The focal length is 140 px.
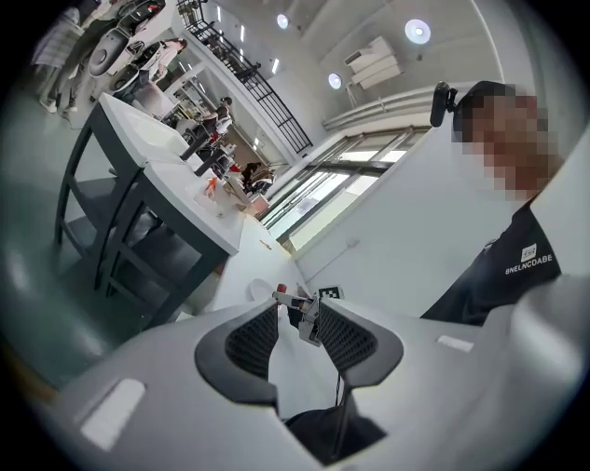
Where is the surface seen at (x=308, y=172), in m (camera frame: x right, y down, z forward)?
(0.412, -1.879, 3.944)

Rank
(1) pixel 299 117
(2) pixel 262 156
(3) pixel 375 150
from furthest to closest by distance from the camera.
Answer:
(2) pixel 262 156, (1) pixel 299 117, (3) pixel 375 150

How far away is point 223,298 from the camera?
291 mm

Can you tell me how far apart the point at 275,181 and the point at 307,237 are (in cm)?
324.1

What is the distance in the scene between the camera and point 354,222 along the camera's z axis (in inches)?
48.69

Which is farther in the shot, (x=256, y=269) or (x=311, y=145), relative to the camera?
(x=311, y=145)

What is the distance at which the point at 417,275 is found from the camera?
0.66 m

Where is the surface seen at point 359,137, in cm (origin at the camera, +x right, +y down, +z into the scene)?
(213.6, -329.3, 384.7)

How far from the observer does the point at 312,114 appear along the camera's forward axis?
4.28 meters

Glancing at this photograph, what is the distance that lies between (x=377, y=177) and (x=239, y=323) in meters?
2.65

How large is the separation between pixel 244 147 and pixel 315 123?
2925mm

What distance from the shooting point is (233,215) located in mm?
731

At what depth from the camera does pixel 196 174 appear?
59.1cm

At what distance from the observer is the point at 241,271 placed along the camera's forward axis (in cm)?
44.7

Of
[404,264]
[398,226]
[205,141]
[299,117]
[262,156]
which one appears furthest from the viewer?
[262,156]

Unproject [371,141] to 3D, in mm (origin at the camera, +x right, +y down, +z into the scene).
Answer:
(2185, -2697, 3264)

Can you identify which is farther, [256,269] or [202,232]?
[256,269]

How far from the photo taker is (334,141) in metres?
4.47

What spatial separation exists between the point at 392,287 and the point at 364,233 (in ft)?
1.67

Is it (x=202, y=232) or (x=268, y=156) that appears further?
(x=268, y=156)

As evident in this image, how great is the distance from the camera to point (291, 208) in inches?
122.26

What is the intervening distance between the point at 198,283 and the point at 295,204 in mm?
2822

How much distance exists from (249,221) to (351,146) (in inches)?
170.73
